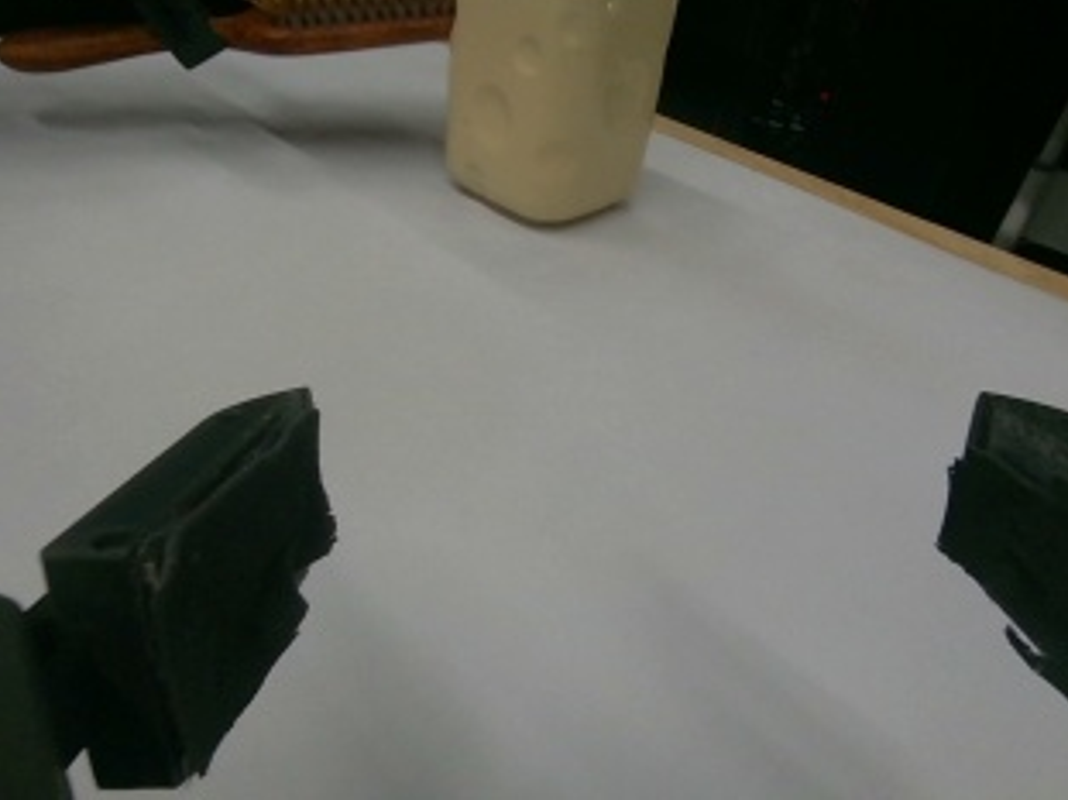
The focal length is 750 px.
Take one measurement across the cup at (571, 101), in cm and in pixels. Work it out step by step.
Actual size ~ 10.0 cm
Opposite edges: (448, 101), (657, 101)
Size in pixels = 657 - 448 = 209 px
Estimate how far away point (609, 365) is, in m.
0.279
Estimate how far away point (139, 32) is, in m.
0.367
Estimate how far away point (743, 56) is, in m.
1.952
